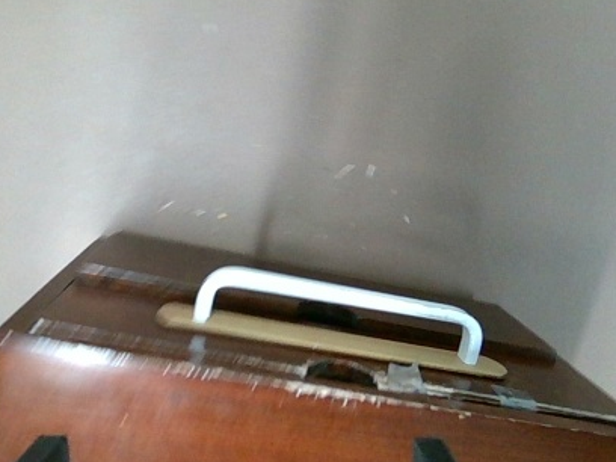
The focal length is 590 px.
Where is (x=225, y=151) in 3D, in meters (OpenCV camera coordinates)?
(-0.066, -0.062, 0.461)

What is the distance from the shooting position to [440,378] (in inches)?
12.61

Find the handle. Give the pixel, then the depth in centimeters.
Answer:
(337, 293), 32.8 centimeters

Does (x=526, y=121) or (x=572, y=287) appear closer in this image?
(x=526, y=121)

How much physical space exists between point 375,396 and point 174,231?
0.244 meters

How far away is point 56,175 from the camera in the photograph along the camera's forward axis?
1.478ft

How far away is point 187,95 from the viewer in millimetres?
450

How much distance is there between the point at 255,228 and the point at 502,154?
20.7 centimetres

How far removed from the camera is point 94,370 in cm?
26.8

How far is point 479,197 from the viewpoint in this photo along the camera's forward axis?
1.610ft

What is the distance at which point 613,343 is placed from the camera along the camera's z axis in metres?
0.530

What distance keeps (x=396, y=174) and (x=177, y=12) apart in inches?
8.26

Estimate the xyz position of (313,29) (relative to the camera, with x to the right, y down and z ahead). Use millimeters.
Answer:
(3, -152, 451)

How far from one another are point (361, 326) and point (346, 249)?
0.429 feet

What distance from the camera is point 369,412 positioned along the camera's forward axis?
0.287m

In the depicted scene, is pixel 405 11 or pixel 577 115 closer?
pixel 405 11

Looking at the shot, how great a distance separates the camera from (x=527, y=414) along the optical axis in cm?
30.6

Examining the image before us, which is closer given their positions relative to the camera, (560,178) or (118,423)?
(118,423)
